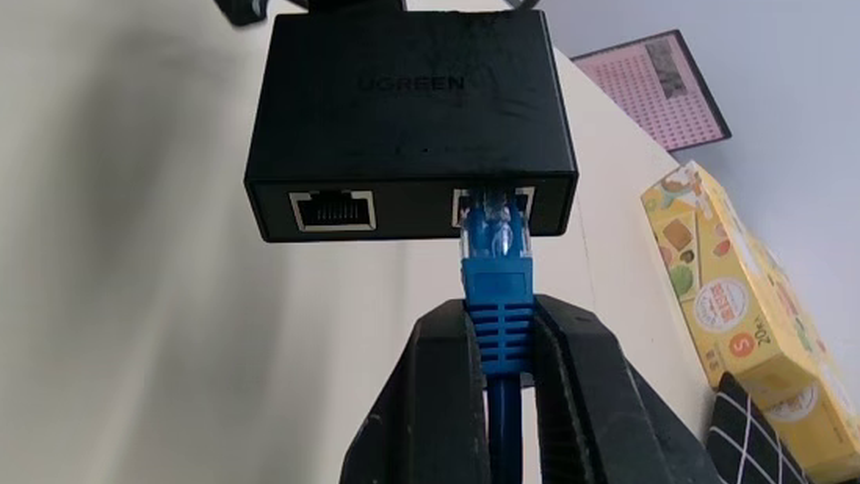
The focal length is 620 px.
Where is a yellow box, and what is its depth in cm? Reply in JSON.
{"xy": [752, 331], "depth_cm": 45.4}
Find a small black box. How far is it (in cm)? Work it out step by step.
Position in the image: (390, 113)
Edge pixels: (256, 128), (566, 122)
Size in pixels = √((566 − 256)² + (128 − 122)²) = 310 px
True size ≈ 6.2 cm
Distance from the camera = focal length × true size ÷ size in pixels = 620 × 6.2 ÷ 310 = 12.4 cm
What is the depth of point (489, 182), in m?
0.116
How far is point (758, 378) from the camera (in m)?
0.453
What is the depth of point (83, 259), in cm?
17.9
